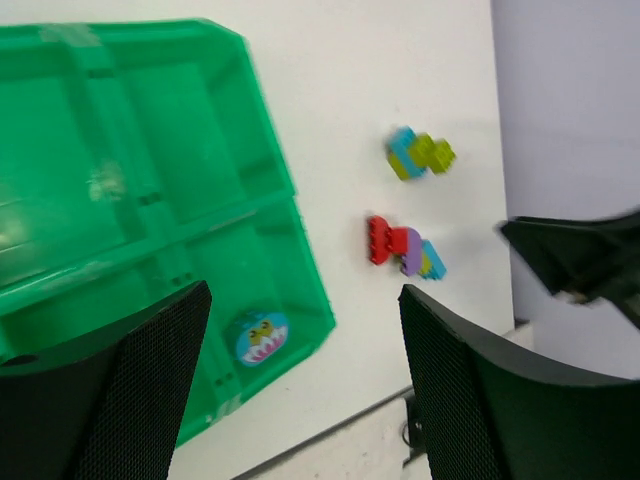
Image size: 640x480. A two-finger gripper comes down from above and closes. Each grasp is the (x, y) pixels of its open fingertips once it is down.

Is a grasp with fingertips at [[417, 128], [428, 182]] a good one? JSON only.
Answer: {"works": true}

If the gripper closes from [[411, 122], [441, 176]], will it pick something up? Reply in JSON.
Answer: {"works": true}

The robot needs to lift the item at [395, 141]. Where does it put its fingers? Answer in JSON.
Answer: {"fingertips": [[417, 131], [431, 178]]}

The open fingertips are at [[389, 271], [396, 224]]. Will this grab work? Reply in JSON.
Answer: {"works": true}

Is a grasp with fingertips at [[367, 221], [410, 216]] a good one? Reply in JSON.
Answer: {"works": false, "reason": "slips"}

